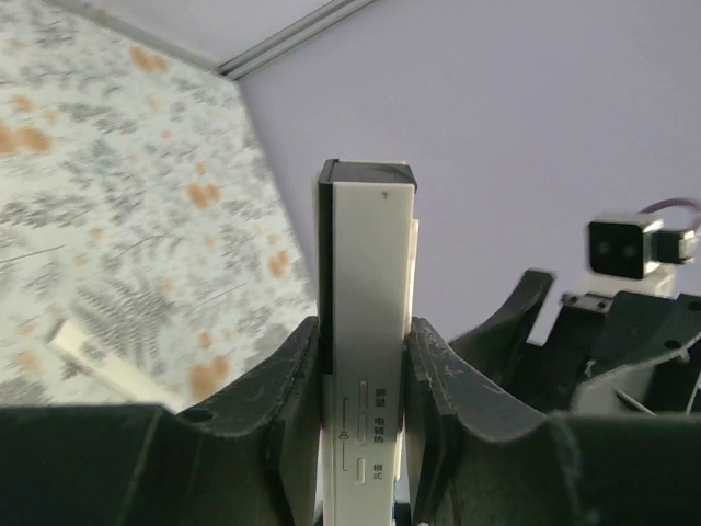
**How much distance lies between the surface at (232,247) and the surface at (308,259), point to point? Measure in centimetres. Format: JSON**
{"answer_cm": 22.7}

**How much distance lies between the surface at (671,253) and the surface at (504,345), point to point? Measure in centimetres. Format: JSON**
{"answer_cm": 12.9}

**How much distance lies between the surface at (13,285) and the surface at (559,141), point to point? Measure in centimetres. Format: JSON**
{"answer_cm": 74.3}

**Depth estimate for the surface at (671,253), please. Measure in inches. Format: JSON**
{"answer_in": 11.7}

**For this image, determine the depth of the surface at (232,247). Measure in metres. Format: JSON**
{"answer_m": 0.706}

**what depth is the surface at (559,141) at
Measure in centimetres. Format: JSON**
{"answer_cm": 75.0}

